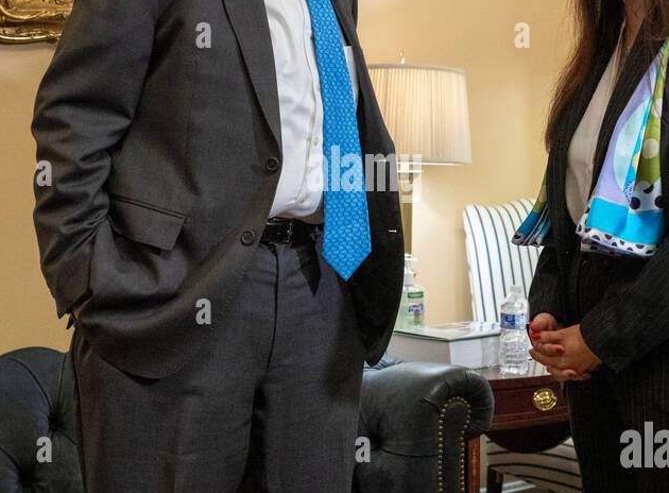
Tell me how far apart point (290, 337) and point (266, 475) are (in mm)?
200

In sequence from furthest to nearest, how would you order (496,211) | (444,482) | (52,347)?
(496,211), (52,347), (444,482)

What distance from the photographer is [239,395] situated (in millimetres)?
1371

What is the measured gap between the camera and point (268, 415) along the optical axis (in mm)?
1407

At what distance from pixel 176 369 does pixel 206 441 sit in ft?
0.35

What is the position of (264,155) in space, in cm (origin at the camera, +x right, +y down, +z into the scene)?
(-10, -13, 139)

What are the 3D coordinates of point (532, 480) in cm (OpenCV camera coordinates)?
(65, 77, 328)

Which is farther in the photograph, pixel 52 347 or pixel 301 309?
pixel 52 347

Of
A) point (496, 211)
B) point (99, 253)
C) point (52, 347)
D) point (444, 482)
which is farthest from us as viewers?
point (496, 211)

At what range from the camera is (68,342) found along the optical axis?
2.94 m

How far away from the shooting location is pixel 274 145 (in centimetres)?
139

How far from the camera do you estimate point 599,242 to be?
1.41m

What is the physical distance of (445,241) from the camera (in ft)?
12.3

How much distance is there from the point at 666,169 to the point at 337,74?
50 cm

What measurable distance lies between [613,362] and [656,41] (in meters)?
0.47

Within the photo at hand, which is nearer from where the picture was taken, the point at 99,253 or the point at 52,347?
the point at 99,253

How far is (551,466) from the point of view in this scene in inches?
127

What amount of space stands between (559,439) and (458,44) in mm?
1536

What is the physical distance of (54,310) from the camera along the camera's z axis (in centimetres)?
286

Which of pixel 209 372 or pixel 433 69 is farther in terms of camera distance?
pixel 433 69

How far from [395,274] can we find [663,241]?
15.4 inches

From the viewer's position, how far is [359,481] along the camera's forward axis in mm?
2268

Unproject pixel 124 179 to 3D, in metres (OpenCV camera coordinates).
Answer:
(-0.29, -0.09, 1.38)
